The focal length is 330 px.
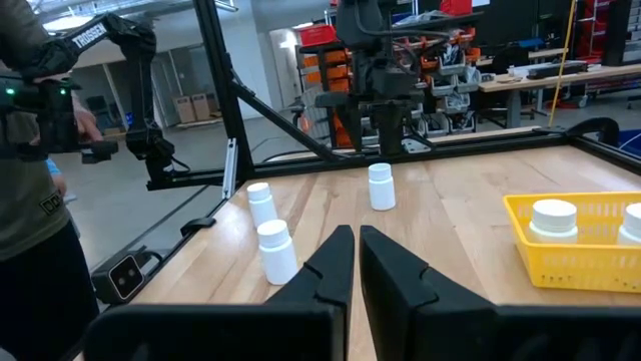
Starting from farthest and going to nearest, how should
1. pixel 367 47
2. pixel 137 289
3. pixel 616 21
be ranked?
1. pixel 616 21
2. pixel 367 47
3. pixel 137 289

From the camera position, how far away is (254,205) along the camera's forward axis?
52.7 cm

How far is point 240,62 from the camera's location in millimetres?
4673

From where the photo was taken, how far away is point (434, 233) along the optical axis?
445 mm

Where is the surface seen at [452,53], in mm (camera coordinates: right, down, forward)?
(863, -844, 2127)

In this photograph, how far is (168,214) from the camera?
108.52 inches

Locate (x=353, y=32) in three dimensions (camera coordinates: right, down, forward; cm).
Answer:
(4.6, -21.6, 47.0)

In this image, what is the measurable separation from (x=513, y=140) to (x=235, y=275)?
639 millimetres

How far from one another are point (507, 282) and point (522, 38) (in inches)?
146.28

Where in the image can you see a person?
(24,201)

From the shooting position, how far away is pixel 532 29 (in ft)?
10.51

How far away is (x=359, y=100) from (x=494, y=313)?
505 millimetres

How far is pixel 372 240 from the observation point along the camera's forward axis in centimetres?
9.0

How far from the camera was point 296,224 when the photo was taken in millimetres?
542

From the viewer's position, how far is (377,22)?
466 mm

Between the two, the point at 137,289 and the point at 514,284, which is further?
the point at 137,289

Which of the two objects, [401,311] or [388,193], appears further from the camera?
[388,193]

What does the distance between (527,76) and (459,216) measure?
2.23m
